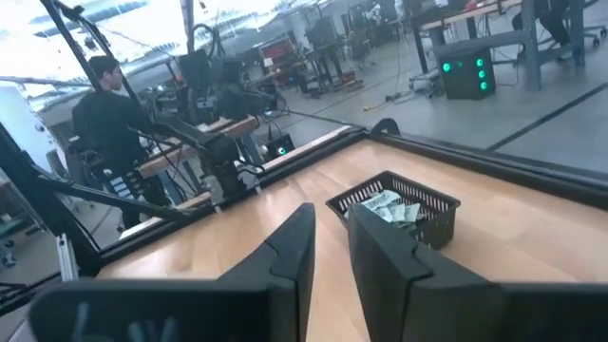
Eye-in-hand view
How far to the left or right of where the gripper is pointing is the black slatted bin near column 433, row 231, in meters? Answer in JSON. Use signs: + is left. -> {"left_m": -0.136}
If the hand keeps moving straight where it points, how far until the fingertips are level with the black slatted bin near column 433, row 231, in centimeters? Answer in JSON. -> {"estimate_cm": 20.5}
